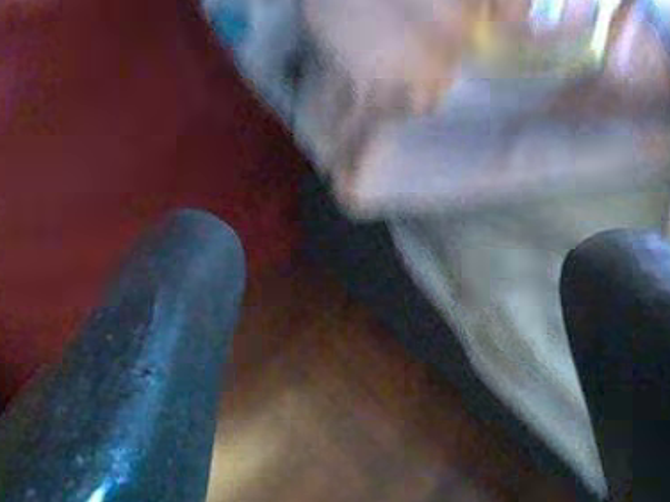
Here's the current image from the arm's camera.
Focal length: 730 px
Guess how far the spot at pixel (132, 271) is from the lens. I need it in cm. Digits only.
8.3
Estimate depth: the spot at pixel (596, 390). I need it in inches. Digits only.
3.7
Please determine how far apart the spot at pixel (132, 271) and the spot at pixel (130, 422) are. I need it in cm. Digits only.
2.6
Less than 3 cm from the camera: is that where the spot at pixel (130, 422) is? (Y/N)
N
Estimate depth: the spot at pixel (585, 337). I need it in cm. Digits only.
9.8
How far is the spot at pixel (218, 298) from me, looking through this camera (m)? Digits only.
0.089
